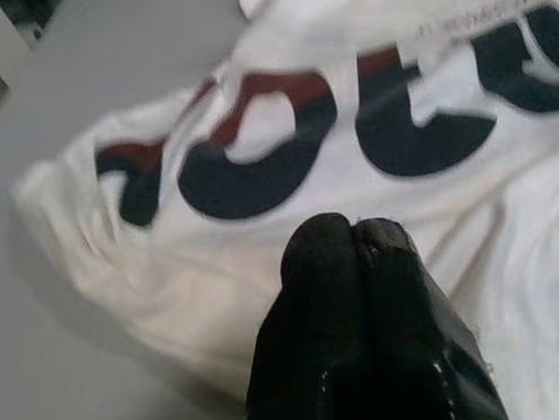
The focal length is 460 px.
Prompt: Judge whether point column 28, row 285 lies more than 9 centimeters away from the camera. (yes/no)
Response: yes

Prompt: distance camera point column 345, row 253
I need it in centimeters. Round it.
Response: 8 centimeters

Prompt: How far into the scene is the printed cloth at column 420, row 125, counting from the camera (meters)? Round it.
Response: 0.20 meters

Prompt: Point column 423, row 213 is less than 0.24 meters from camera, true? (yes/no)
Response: yes

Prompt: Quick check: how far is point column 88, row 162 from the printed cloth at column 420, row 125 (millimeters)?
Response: 161 millimeters

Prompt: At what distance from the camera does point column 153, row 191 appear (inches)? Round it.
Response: 8 inches

